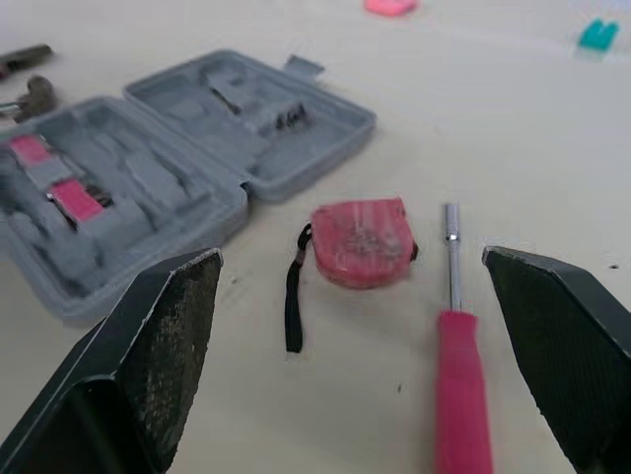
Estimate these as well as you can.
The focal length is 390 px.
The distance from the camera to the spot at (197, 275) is 8.4 centimetres.
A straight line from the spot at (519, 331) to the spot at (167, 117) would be 32.2 centimetres long.
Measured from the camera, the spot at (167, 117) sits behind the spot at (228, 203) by 7.3 centimetres.
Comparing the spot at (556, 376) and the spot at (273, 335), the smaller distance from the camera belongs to the spot at (556, 376).
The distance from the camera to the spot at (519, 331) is 8.5 centimetres.
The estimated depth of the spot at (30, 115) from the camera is 34.3 centimetres.
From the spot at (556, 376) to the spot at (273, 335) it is 15.0 centimetres.
